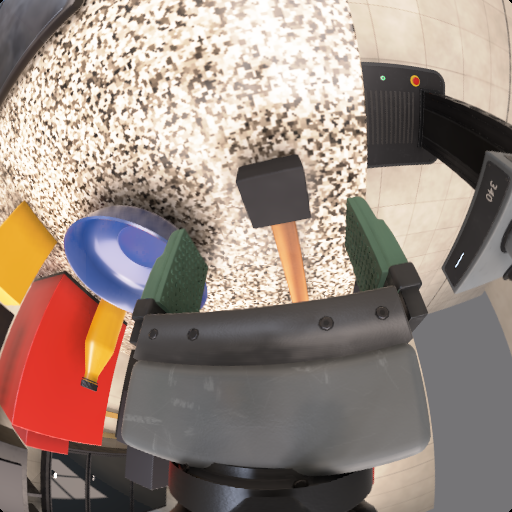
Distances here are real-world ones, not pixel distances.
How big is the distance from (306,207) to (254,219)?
0.146ft

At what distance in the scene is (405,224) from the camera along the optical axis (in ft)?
4.29

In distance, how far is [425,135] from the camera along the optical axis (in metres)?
0.60

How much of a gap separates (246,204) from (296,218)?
44mm

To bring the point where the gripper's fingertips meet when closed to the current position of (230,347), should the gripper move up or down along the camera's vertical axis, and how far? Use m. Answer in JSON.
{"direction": "down", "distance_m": 0.040}

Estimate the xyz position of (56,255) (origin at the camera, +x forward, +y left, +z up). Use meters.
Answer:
(0.262, 0.345, 0.001)

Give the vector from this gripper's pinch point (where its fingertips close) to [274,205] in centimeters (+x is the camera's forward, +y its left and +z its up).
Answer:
(3.9, -0.7, 2.8)

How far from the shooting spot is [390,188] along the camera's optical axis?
1112 millimetres

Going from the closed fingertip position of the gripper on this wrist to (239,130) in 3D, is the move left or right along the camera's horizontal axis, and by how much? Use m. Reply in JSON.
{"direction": "left", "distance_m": 0.020}

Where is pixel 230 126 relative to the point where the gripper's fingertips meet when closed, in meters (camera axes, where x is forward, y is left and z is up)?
(0.016, 0.027, 0.088)

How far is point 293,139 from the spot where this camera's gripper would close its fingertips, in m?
0.09

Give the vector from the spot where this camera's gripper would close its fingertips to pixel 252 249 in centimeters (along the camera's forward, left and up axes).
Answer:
(11.7, 1.2, -0.5)

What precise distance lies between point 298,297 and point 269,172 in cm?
19.1

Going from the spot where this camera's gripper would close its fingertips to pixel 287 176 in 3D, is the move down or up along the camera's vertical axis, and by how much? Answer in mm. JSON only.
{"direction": "up", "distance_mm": 46}

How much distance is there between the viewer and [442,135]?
1.626 ft

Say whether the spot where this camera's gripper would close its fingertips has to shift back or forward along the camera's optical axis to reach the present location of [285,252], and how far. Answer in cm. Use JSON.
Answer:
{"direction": "forward", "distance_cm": 9.6}

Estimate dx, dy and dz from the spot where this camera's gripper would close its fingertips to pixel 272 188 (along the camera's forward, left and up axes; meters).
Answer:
(0.028, -0.005, 0.039)

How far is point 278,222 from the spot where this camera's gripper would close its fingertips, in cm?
5.6

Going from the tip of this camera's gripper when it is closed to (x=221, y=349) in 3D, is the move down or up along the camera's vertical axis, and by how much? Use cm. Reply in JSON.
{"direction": "down", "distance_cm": 4.1}

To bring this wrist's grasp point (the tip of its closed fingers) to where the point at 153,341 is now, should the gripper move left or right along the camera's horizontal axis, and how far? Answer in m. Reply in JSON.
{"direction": "left", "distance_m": 0.045}
